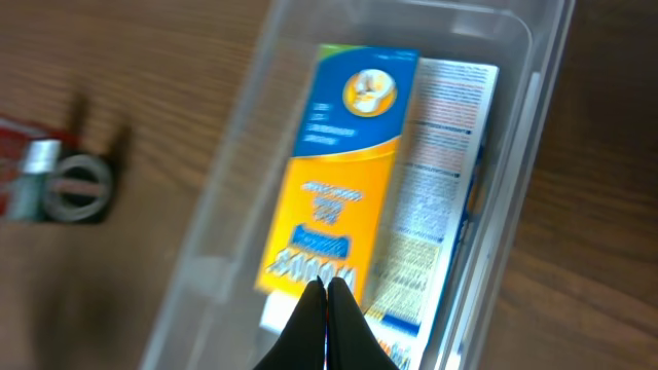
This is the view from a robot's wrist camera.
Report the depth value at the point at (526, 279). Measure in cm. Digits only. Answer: 20.3
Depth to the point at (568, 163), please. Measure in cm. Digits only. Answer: 20.7
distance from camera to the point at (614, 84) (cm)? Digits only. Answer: 20.7
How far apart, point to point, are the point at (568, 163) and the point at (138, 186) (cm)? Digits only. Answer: 33.7
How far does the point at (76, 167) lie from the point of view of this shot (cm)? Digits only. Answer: 27.1
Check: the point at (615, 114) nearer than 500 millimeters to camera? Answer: yes
